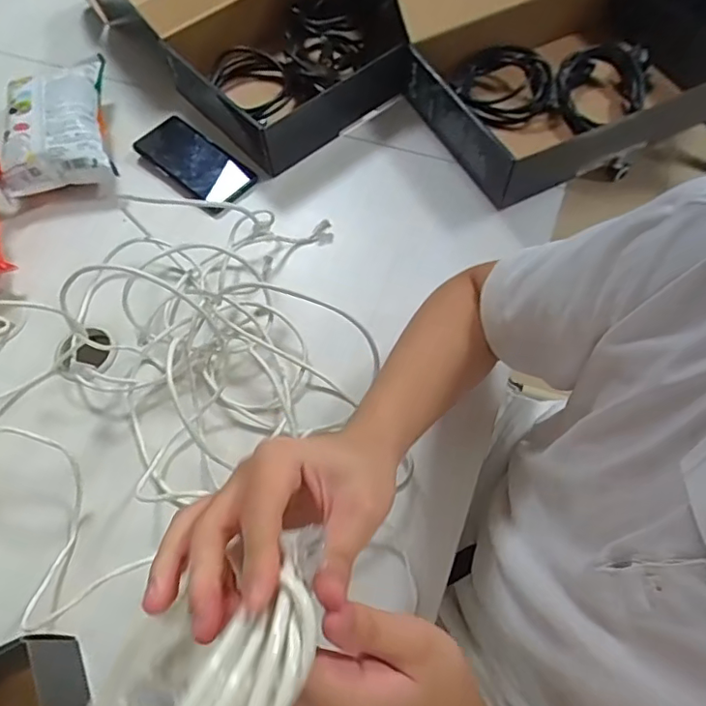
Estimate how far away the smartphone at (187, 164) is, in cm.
71.9
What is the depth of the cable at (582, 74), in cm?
71.8
